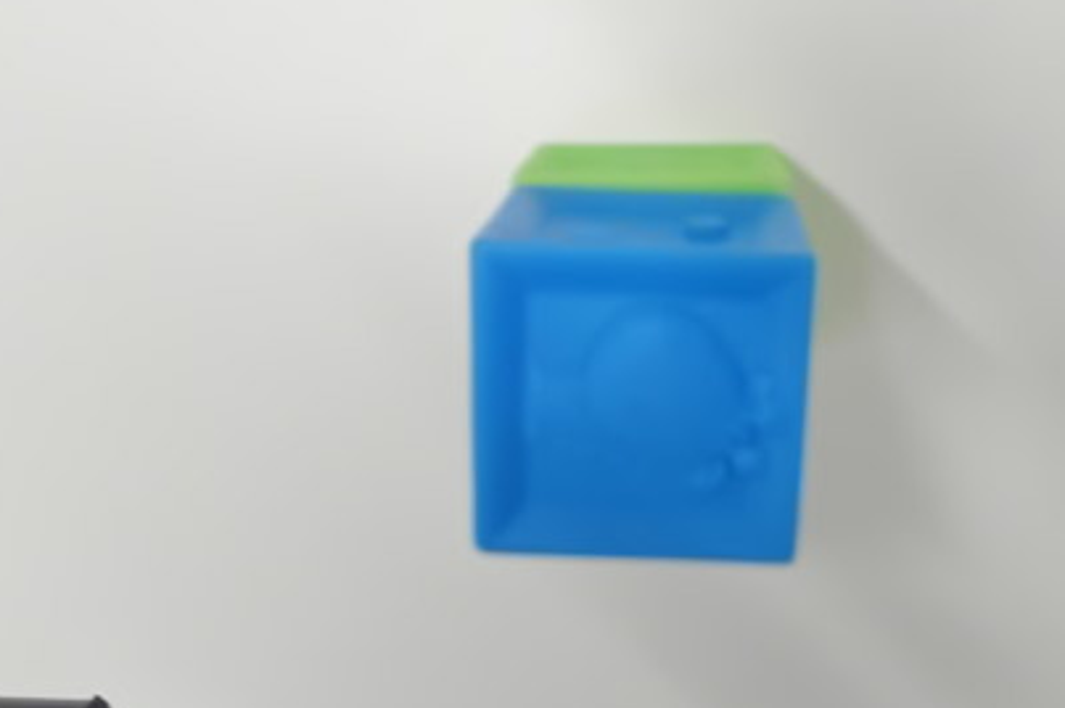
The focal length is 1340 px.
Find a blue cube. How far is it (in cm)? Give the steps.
Position in the image: (643, 318)
Endpoints: (474, 367), (807, 380)
Span in the image = √((807 - 474)² + (380 - 367)²) = 333 px
Actual span ≈ 5.3 cm
Depth = focal length · actual span / span in the image = 1340 · 5.3 / 333 = 21.3 cm
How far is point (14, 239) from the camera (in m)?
0.309
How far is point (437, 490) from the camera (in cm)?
32.7
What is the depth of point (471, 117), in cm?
30.1
